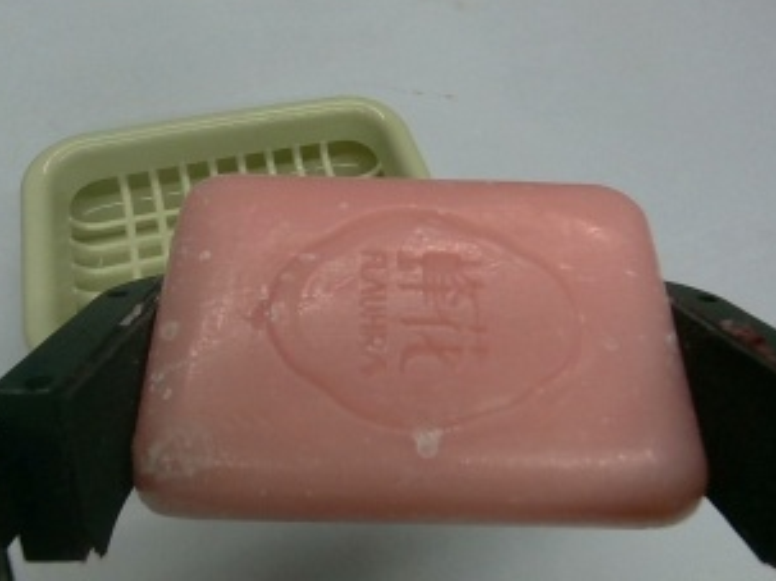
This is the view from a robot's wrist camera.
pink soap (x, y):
418,351
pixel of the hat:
hat not visible
